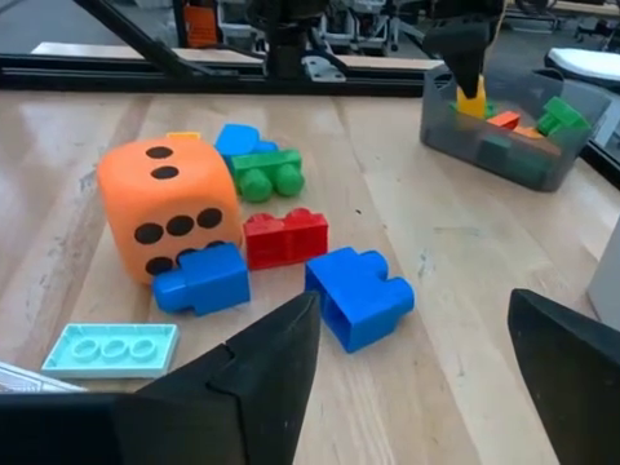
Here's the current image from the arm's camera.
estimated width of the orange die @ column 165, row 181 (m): 0.08
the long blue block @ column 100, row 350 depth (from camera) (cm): 24
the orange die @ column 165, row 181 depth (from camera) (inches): 10
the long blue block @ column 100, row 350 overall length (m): 0.07
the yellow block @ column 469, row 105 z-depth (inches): 19
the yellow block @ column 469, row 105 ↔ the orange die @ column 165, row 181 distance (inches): 13
